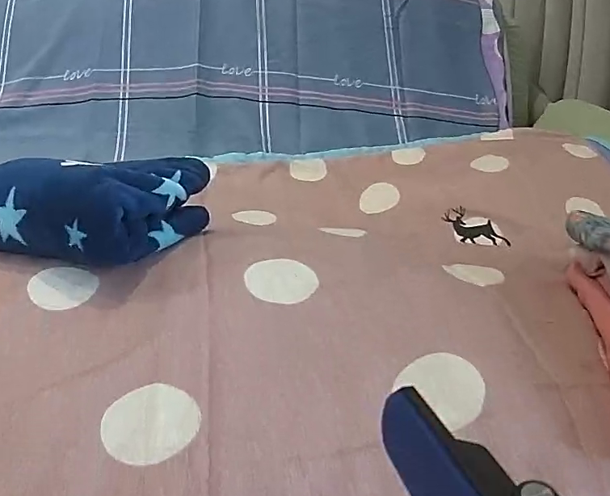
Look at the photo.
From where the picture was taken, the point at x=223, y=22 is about 103.1 cm away.
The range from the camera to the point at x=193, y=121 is 98.7 cm.
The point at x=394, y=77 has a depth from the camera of 110.8 cm.
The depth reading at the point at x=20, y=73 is 94.3 cm.
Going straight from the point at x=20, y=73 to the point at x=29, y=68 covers 2.4 cm.
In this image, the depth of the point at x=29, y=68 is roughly 94.7 cm.
